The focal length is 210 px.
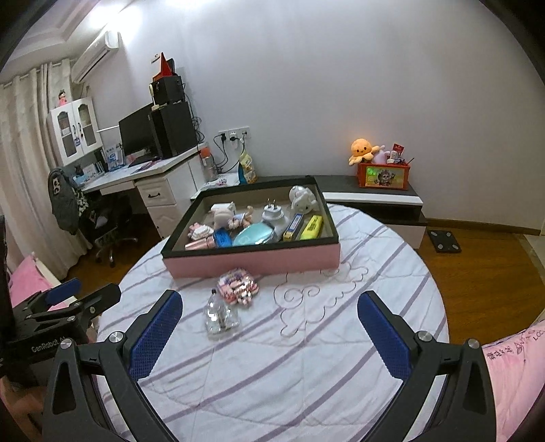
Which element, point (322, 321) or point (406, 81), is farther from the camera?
point (406, 81)

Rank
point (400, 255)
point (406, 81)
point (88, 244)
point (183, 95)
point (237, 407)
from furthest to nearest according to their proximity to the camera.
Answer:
1. point (88, 244)
2. point (183, 95)
3. point (406, 81)
4. point (400, 255)
5. point (237, 407)

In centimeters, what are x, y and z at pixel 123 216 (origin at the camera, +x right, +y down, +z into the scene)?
(-137.2, -16.0, 164.9)

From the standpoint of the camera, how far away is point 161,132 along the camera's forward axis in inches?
45.61

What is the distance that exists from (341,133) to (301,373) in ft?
4.57

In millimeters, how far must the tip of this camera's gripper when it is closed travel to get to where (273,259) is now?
176

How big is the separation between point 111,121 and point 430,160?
296.6cm

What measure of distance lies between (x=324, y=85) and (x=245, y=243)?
4.136 feet

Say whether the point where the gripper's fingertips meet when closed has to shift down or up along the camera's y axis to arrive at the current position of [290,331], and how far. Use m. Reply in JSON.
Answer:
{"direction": "down", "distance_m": 0.083}

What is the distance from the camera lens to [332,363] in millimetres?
191

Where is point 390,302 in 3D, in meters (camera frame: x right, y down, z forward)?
(0.163, 0.092, 0.236)

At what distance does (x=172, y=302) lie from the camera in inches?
3.86

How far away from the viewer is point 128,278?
347mm

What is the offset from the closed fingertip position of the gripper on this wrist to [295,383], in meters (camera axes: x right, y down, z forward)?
(0.027, 0.123, 0.052)

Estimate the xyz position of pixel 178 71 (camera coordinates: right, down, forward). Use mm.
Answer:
(-693, -1253, 1156)

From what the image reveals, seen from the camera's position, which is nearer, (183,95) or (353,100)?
(353,100)

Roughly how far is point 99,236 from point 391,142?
2488 millimetres

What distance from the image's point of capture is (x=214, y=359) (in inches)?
8.44

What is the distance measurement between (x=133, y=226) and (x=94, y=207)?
2.364 feet

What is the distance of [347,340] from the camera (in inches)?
8.26

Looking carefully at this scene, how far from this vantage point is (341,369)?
0.601 feet

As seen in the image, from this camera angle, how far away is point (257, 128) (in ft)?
4.42

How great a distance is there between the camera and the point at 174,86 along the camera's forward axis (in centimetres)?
108.8

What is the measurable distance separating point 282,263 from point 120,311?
0.29 meters

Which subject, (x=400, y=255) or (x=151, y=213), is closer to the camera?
(x=400, y=255)

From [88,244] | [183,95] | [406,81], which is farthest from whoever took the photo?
[88,244]

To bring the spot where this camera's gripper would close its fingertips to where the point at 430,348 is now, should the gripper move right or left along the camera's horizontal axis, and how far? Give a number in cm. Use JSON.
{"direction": "right", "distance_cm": 6.0}
